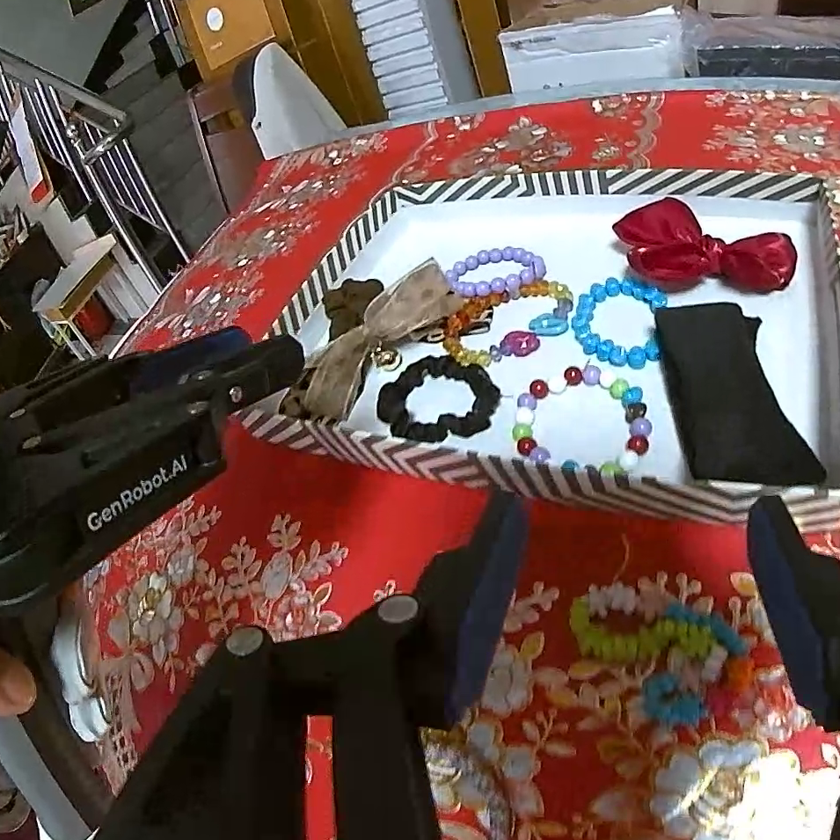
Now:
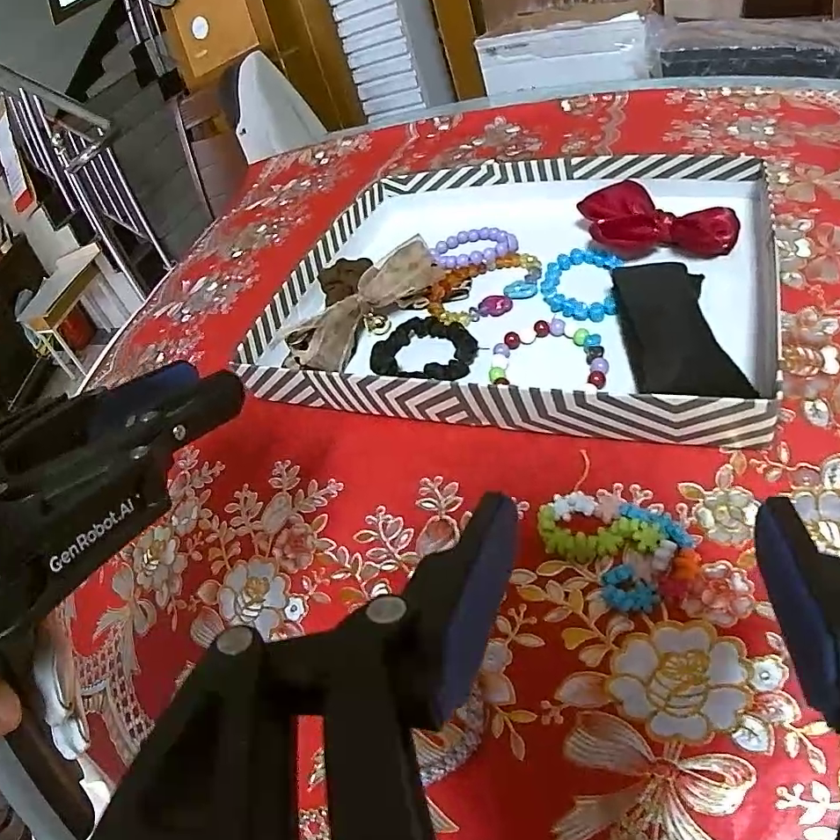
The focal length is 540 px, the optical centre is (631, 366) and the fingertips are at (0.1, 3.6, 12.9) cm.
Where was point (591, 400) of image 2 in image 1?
[635, 483]
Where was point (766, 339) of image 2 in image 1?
[834, 406]
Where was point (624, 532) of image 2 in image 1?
[670, 636]
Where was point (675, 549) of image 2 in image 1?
[726, 657]
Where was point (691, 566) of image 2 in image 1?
[745, 674]
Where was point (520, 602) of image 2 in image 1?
[549, 706]
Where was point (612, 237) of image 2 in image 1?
[654, 267]
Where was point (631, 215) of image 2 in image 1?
[676, 242]
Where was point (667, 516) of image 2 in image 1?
[718, 617]
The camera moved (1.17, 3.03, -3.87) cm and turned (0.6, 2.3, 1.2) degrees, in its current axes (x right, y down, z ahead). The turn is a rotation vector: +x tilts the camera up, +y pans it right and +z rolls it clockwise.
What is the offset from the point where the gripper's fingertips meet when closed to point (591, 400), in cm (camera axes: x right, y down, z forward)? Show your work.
In image 1: (635, 483)
Lens distortion: small
Without the rotation = (635, 483) rotated by (-0.6, -2.3, -1.2) degrees = (616, 489)
Shift in y = 489 - 400 = 89 px
Pixels from centre = 489 - 366 = 123 px
Depth = (focal length · move down - pixels from centre · move ahead) / shift = (540 · 3.03 - 123 · (-3.87)) / 89 = (1636.2 - (-476.01)) / 89 = 2112.21 / 89 = 23.7 cm
Right of the camera = (x - centre x) · depth / focal length = (591 - 631) · 23.7 / 540 = -1.8 cm
Down from the camera = (y - centre y) · depth / focal length = (400 - 366) · 23.7 / 540 = 1.5 cm
From the fingertips = (right, down, depth) - fingertips = (-1.8, 1.5, 23.7) - (0.1, 3.6, 12.9) = (-1.9, -2.1, 10.8) cm
Between the fingers? no
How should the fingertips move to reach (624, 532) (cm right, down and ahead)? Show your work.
In image 1: (670, 636)
Lens distortion: too large to triangulate
Depth by eye ≈ 21.4 cm
Right of the camera ≈ -0.3 cm
Down from the camera ≈ 6.8 cm
From the fingertips = (right, down, depth) - fingertips = (-0.3, 6.8, 21.4) - (0.1, 3.6, 12.9) = (-0.4, 3.2, 8.5) cm
Between the fingers? no
